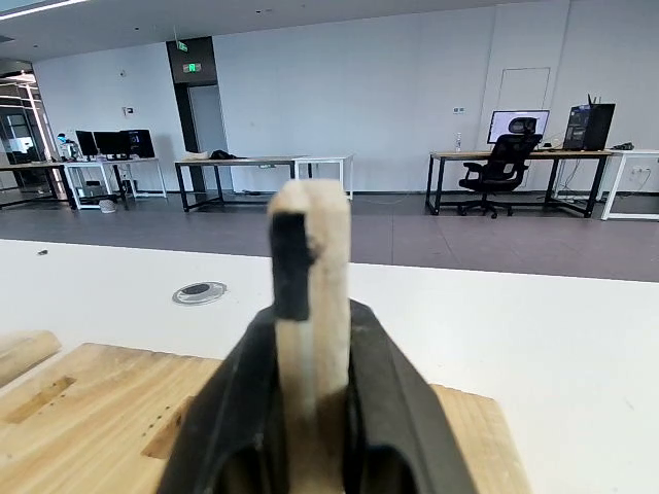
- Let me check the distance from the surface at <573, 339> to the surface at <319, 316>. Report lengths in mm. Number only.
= 262
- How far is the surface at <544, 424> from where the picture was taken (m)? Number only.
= 0.172
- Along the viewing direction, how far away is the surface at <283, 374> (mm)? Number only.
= 59
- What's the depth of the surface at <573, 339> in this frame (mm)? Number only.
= 236
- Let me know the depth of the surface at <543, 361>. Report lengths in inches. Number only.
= 8.5
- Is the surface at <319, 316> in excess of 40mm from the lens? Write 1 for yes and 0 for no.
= 1
